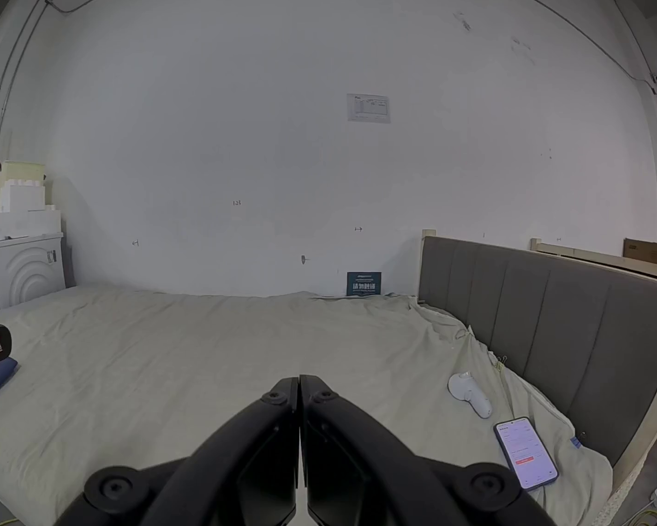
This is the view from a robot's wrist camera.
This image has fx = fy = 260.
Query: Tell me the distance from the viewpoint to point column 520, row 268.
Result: 0.533m
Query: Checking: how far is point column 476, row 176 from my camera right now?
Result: 1.272m
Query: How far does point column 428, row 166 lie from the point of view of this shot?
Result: 1.256m
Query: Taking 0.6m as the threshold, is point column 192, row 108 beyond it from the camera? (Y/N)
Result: Y
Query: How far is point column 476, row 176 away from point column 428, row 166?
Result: 0.306m
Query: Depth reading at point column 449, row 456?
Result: 0.329m
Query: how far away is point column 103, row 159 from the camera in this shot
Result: 1.131m
